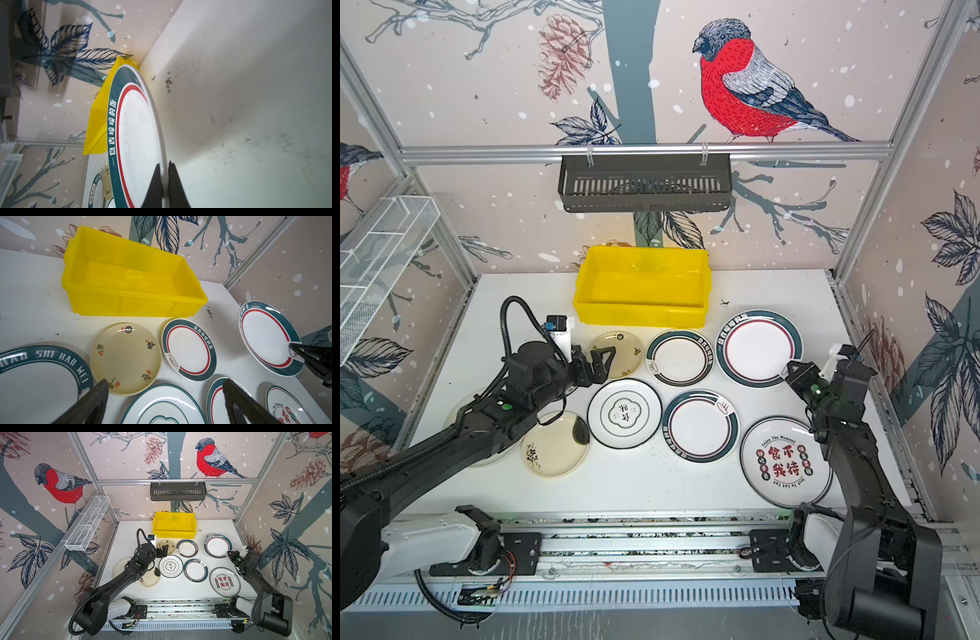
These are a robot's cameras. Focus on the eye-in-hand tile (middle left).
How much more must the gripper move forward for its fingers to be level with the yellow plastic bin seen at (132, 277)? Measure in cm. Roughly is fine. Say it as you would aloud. Thirty-nine centimetres
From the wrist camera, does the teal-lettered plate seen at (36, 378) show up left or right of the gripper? Left
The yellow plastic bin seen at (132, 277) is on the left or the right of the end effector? Left
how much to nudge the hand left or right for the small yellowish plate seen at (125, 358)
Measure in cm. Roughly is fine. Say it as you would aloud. Nine centimetres left
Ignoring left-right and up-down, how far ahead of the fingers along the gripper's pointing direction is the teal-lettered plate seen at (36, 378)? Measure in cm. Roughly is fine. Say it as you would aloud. Seven centimetres
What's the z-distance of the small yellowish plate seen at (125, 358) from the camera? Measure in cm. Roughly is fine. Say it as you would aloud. Twenty-seven centimetres
